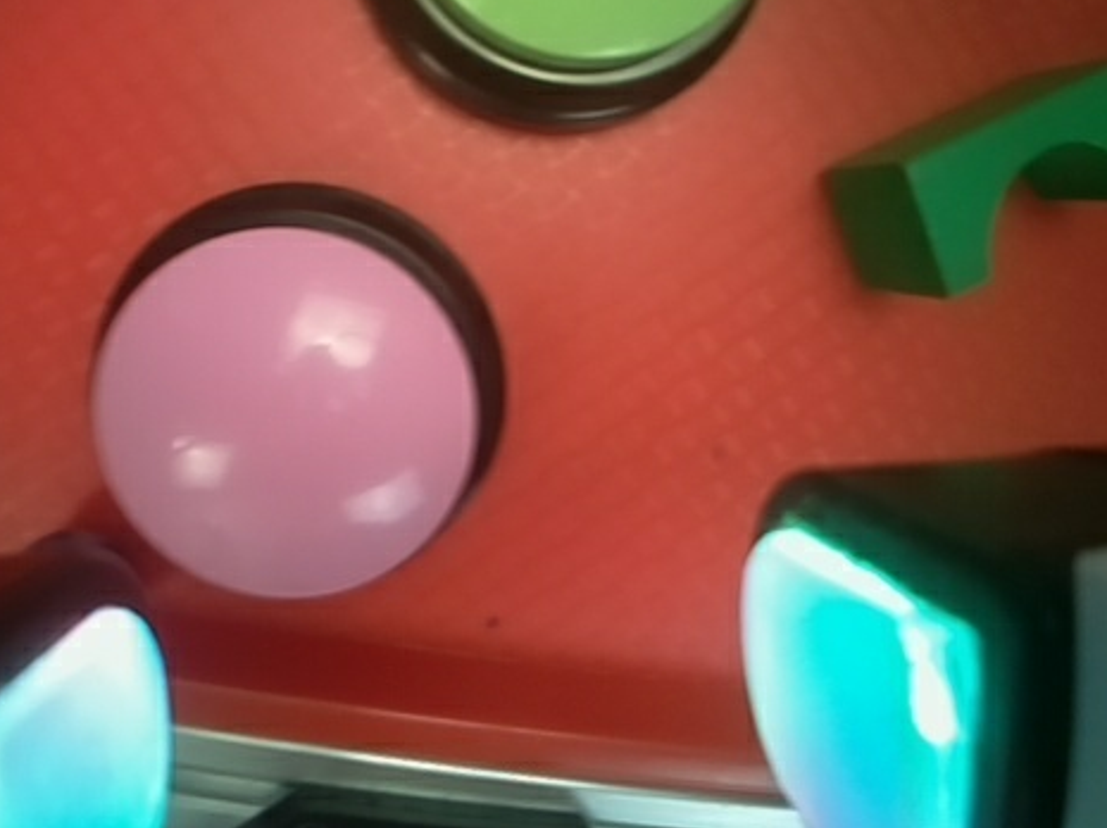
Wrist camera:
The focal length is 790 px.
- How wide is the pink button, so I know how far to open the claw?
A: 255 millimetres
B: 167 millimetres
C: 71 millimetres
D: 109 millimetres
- C
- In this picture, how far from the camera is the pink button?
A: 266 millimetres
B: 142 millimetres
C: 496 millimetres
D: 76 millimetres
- B
